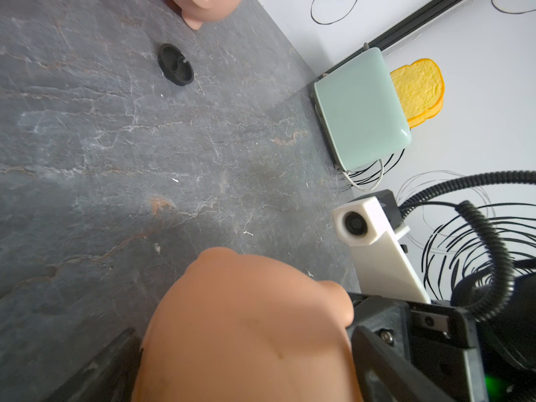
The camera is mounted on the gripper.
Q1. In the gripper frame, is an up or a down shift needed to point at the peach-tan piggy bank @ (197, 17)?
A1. up

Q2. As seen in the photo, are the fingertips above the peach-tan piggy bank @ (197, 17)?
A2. no

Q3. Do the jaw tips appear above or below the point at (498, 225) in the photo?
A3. below

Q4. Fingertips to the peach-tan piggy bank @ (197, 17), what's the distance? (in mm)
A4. 272 millimetres

